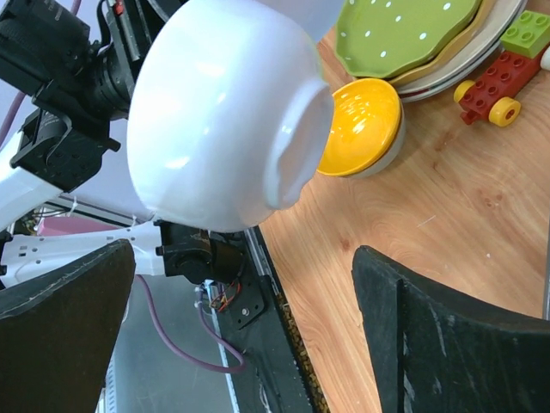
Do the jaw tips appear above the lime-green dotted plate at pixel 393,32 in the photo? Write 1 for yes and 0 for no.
0
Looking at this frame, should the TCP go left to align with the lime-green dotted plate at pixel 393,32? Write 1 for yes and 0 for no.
0
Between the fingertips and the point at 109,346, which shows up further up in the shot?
the fingertips
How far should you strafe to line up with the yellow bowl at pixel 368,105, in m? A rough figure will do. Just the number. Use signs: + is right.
0.14
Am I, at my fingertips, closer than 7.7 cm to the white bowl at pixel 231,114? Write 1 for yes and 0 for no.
1
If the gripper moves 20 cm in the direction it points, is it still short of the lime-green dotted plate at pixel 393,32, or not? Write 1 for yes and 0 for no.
1
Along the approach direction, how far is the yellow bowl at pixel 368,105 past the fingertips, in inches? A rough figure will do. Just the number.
11
